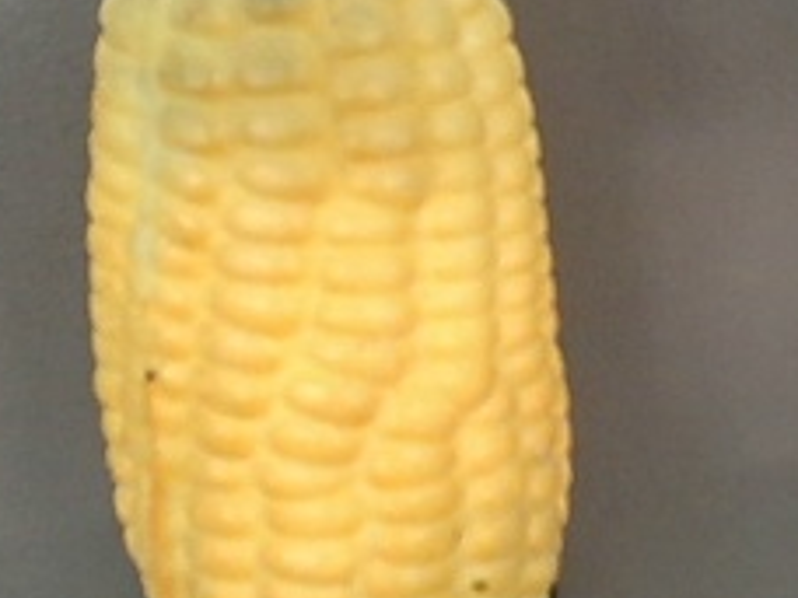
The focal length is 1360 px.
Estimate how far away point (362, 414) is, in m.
0.119
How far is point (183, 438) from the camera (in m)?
0.122
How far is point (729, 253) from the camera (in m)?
0.162
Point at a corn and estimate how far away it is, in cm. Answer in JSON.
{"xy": [330, 389], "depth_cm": 11.9}
